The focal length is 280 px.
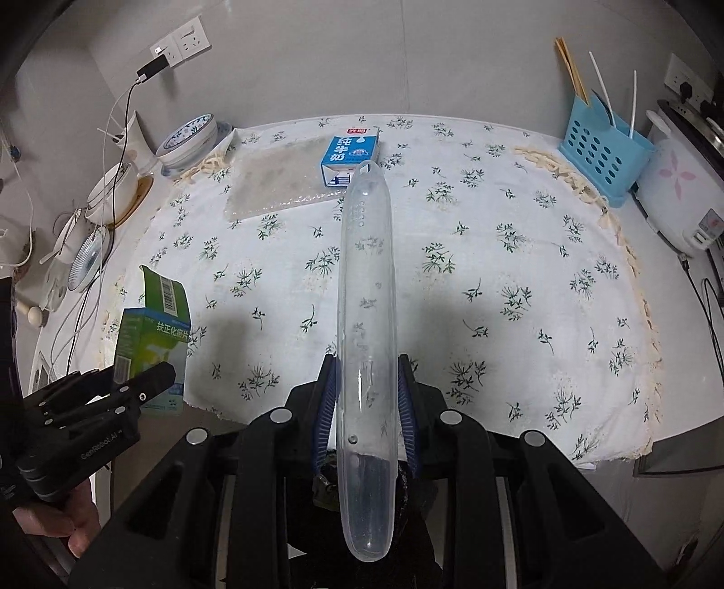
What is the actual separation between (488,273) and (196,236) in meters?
0.425

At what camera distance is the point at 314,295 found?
0.303 meters

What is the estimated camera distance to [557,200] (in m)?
0.328

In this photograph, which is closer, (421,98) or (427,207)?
(427,207)

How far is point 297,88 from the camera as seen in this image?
0.433 meters

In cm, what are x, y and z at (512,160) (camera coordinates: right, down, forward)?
(23.3, -22.0, 37.4)

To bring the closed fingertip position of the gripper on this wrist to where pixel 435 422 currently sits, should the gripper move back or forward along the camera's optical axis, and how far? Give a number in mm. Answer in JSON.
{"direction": "back", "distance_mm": 53}

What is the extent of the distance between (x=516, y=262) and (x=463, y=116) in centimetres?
33.8

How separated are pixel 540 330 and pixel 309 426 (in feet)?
0.874

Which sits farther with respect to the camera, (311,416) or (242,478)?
(311,416)

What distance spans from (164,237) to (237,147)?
0.249 meters

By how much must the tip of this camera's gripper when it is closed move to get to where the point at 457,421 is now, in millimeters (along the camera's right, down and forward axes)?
(25, 0, -56)

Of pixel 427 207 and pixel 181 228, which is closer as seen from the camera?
pixel 427 207

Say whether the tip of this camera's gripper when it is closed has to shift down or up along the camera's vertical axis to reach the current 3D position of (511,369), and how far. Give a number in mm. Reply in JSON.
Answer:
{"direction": "down", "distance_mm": 35}

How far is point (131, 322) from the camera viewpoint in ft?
0.474

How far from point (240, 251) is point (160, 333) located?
21.4cm

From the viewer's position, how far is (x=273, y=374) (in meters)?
0.268

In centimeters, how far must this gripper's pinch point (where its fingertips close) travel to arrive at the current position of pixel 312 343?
16.1

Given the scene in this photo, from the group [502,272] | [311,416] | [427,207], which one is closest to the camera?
[311,416]

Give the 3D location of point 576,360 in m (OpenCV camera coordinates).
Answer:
(0.220, 0.069, 0.230)

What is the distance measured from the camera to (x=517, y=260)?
0.292 meters

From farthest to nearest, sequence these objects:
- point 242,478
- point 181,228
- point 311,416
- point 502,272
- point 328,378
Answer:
1. point 181,228
2. point 502,272
3. point 328,378
4. point 311,416
5. point 242,478

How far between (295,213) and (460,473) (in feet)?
1.215

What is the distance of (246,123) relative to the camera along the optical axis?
51.7cm

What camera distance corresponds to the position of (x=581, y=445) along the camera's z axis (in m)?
0.190

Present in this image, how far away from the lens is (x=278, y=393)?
0.841 ft

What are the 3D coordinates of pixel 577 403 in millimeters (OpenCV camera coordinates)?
(213, 110, 211)
